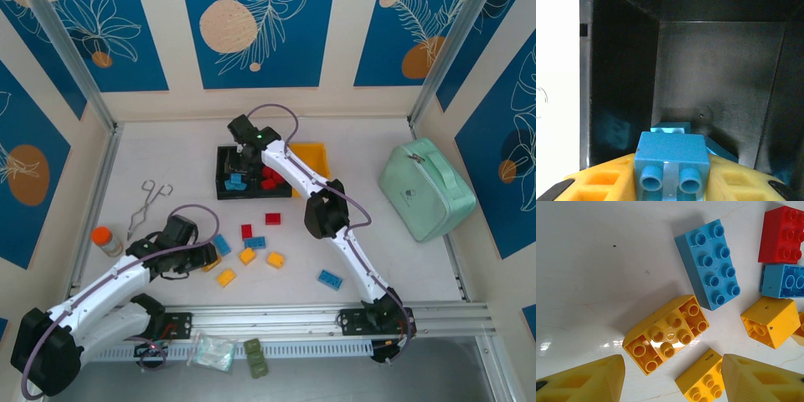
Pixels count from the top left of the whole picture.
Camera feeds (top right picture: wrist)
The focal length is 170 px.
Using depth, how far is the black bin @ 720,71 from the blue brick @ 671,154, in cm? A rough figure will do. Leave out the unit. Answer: 9
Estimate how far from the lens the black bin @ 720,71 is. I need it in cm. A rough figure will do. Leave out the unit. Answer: 14
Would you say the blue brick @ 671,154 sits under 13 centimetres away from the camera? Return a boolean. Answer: true
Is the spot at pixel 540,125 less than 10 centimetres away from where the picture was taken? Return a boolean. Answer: false
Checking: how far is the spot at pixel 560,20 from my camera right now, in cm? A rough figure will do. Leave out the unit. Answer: 20
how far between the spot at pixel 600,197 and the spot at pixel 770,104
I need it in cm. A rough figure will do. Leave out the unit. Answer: 12
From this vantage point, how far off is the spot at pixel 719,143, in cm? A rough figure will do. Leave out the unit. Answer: 15
